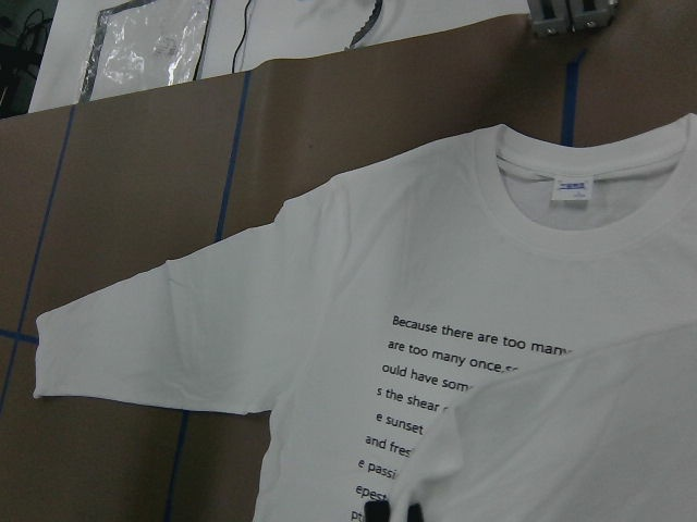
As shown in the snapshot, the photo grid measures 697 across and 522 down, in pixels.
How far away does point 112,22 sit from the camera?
100.6 centimetres

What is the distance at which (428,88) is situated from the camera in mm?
519

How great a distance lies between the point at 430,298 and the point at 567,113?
20.4 centimetres

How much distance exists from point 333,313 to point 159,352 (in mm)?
254

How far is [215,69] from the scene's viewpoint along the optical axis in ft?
2.58

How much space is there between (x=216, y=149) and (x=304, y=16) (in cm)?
22.4

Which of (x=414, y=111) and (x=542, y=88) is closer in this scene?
(x=542, y=88)

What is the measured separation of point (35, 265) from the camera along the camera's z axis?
807 millimetres

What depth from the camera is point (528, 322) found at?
421 mm

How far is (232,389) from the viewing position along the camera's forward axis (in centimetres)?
55.7

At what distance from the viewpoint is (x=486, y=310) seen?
17.34 inches

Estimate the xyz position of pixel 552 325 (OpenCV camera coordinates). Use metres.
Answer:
(0.166, 0.054, 0.411)

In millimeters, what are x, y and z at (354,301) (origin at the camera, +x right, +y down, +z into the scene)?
(5, 43, 507)

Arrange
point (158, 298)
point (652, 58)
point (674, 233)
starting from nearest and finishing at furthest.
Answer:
point (674, 233)
point (652, 58)
point (158, 298)

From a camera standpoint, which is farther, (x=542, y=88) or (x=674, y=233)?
(x=542, y=88)

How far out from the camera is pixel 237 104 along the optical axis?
0.65 meters

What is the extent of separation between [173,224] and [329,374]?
31.2cm

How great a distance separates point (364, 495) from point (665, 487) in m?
0.24

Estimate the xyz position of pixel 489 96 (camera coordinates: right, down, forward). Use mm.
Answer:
(134, -157, 483)

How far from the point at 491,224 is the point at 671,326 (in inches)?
6.30

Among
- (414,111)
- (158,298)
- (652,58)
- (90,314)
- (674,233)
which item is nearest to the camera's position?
(674,233)

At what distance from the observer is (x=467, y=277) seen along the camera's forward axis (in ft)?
1.49

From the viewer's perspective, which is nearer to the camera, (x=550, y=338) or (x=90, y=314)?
(x=550, y=338)
